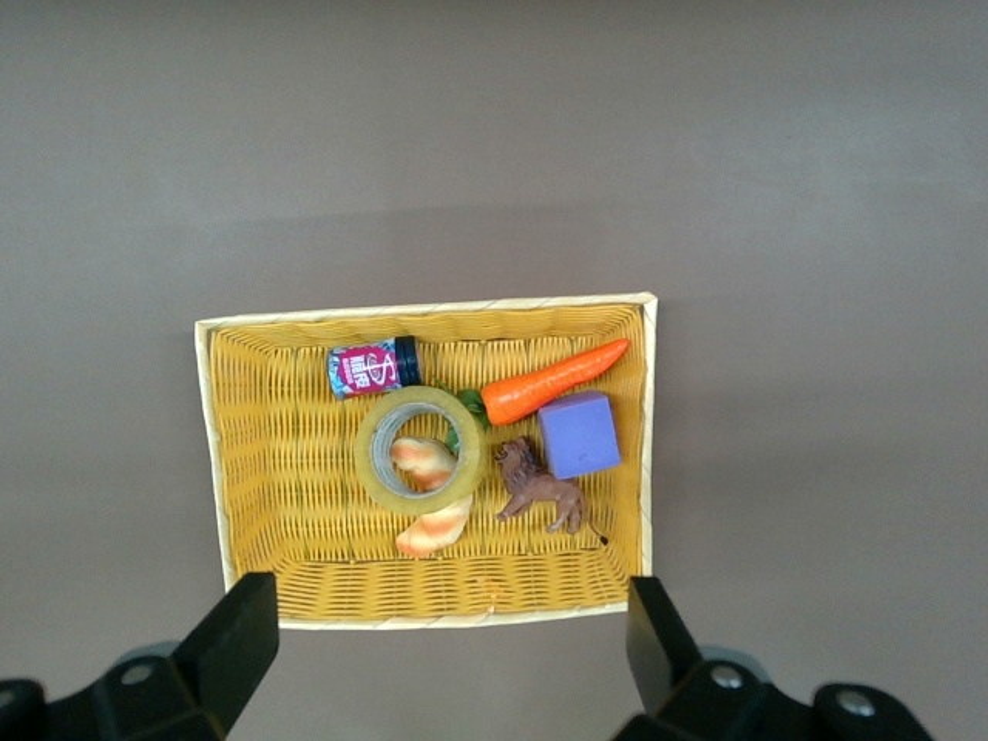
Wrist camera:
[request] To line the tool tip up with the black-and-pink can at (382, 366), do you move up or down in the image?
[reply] up
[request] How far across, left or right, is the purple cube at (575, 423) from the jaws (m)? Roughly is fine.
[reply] 0.08 to the right
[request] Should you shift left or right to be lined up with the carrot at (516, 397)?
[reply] right
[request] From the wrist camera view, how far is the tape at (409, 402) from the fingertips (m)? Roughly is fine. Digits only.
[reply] 0.37
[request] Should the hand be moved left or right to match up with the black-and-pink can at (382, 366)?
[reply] left
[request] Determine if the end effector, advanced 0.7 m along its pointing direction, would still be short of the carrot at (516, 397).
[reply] No.
